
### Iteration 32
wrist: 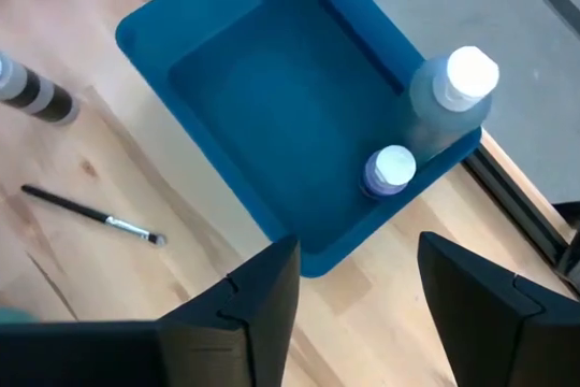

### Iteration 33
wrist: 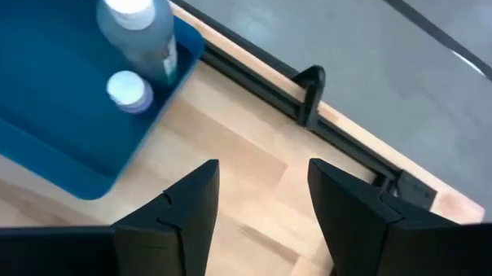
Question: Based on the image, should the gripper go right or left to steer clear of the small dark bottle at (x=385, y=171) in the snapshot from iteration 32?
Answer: left

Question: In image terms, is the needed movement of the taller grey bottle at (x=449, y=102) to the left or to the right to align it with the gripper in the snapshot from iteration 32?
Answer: left

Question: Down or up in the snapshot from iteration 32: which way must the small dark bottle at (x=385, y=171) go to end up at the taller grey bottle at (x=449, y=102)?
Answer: up

